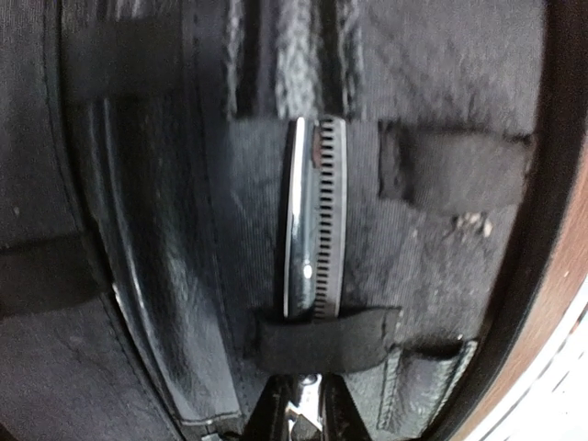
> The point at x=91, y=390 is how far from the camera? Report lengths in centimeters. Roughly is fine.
8 centimetres
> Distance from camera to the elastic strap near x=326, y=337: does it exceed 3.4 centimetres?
Yep
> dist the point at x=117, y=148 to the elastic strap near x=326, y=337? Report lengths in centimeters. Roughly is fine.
7 centimetres
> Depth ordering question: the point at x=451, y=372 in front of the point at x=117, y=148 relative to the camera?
Nope
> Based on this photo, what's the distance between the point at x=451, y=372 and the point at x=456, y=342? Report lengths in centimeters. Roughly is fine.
1 centimetre
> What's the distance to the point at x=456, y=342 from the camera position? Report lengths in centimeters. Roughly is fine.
9 centimetres
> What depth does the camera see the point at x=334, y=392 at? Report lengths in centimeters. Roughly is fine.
8 centimetres
